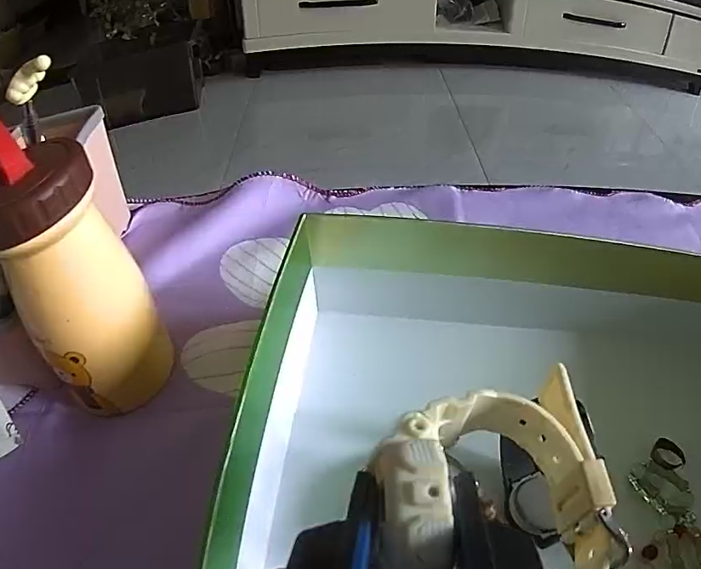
The segment joining the dark watch at <527, 495> and the green box at <251, 427> has a length of 128mm.
Along the camera's viewing axis, the surface at <289, 498> is 228mm out.
Checking the green box at <251, 427> against the cream watch at <481, 448>, the farther from the camera turns out to be the cream watch.
Out of the surface at <643, 185> and the yellow bottle at <85, 316>, the one further from the camera is the surface at <643, 185>.
As far as I can tell, the surface at <168, 154> is 1353mm from the camera.
Weighing the dark watch at <527, 495> against the surface at <513, 410> for camera distance, the nearer is the surface at <513, 410>.
